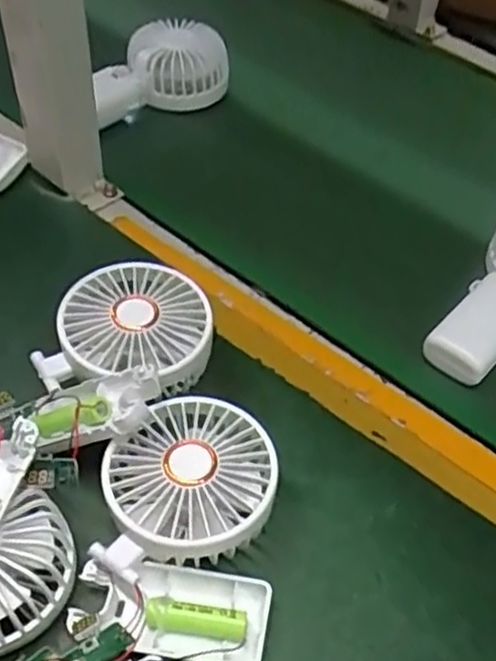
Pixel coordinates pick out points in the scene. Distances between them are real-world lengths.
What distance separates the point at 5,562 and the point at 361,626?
0.18 m

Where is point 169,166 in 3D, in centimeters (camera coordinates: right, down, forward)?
(-7.6, -15.7, 73.4)

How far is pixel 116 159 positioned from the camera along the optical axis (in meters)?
0.69

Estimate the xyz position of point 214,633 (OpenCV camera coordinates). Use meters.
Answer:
(-0.017, 0.148, 0.334)

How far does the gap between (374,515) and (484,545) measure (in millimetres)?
63

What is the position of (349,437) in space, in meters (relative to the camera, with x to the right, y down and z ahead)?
(0.062, 0.066, 0.430)

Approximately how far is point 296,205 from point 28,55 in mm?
401

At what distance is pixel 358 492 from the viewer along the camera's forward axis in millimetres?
404

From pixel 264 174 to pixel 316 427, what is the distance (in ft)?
1.42

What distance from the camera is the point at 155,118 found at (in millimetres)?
669

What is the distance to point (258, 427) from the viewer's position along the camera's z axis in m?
0.38

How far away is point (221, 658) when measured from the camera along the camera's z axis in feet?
1.06

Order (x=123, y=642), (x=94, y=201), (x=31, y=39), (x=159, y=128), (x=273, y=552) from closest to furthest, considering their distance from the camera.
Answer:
(x=123, y=642) → (x=273, y=552) → (x=31, y=39) → (x=94, y=201) → (x=159, y=128)

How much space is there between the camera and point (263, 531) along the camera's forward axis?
0.37 meters

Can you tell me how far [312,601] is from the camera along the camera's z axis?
0.35 m

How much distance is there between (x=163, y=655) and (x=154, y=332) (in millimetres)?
182

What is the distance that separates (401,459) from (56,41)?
13.53 inches

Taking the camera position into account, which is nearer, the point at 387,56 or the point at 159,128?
the point at 159,128

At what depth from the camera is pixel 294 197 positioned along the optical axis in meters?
0.84

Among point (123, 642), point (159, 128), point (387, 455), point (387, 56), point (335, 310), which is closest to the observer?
point (123, 642)

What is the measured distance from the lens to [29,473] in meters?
0.35

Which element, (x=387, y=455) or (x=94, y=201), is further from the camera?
(x=94, y=201)

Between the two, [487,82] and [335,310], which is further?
[335,310]
